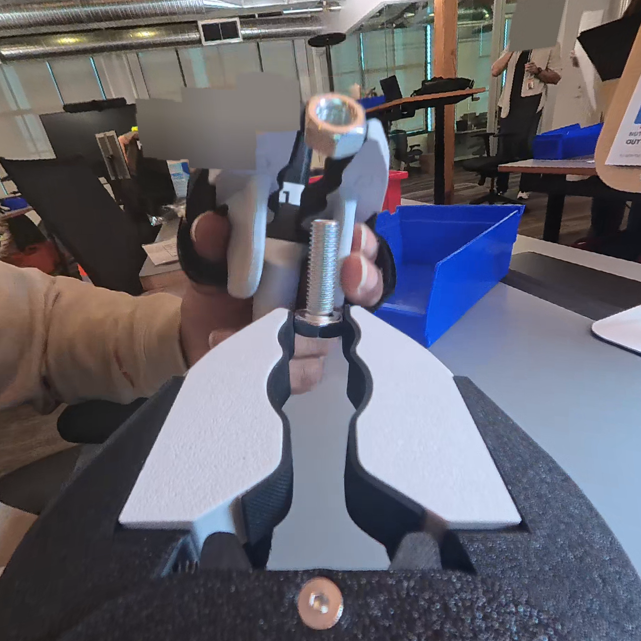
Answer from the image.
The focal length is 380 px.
Say whether the spot at pixel [586, 174] is located less than 90 cm from the camera that shot this. Write 1 for yes and 0 for no.
0
Depth of the spot at pixel [465, 274] from the viewer? I need it in centimetres.
44.3 cm
Which of these two is further from the camera: the cream sleeve at pixel [14, 334], the spot at pixel [440, 121]?
the spot at pixel [440, 121]
Is the spot at pixel [609, 227] less than 99 cm out from the lens? Write 1 for yes and 0 for no.
0
